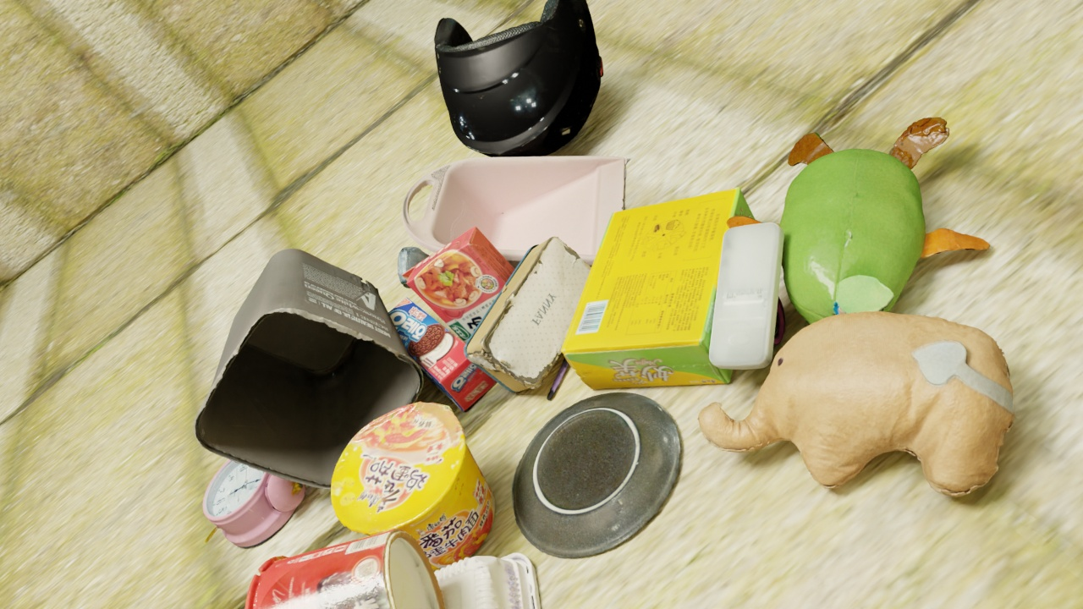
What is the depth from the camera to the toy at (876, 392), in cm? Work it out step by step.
Edges: (700, 411), (1008, 431)
Actual size parallel to the image plane ≈ 24.0 cm
Size in the image = √((1008 − 700)² + (431 − 411)²) = 309 px
Focal length ≈ 780 px
Distance from the camera = focal length × actual size ÷ size in the image = 780 × 24.0 ÷ 309 = 60.6 cm
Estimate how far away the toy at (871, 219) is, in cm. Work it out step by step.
Edges: (783, 242), (989, 244)
Actual size parallel to the image plane ≈ 19.1 cm
Size in the image = √((989 − 783)² + (244 − 242)²) = 206 px
Distance from the camera = focal length × actual size ÷ size in the image = 780 × 19.1 ÷ 206 = 72.3 cm
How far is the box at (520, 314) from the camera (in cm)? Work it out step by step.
Edges: (577, 254), (495, 380)
Actual size parallel to the image plane ≈ 16.8 cm
Size in the image = √((577 − 495)² + (380 − 254)²) = 150 px
Distance from the camera = focal length × actual size ÷ size in the image = 780 × 16.8 ÷ 150 = 87.4 cm
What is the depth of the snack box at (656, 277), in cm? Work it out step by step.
Edges: (658, 203), (658, 386)
Actual size parallel to the image plane ≈ 18.9 cm
Size in the image = 386 − 203 = 183 px
Distance from the camera = focal length × actual size ÷ size in the image = 780 × 18.9 ÷ 183 = 80.6 cm
